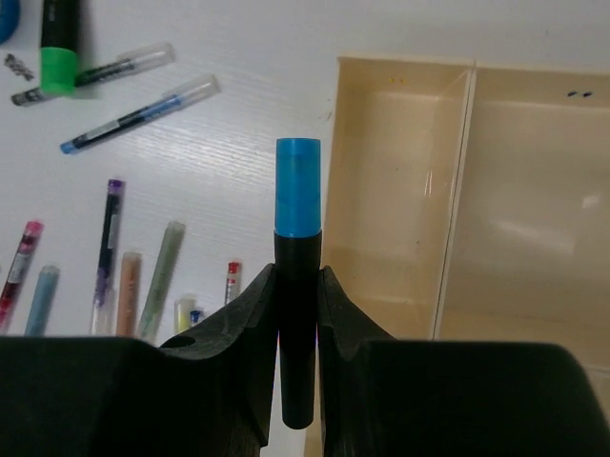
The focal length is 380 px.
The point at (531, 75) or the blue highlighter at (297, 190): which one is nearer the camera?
The blue highlighter at (297, 190).
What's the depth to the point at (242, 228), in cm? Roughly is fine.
30 cm.
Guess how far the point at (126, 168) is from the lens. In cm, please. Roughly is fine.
31 cm.
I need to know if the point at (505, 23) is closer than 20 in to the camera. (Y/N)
Y.
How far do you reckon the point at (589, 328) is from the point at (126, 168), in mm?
385 mm.
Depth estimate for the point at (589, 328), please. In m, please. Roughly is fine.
0.28 m.
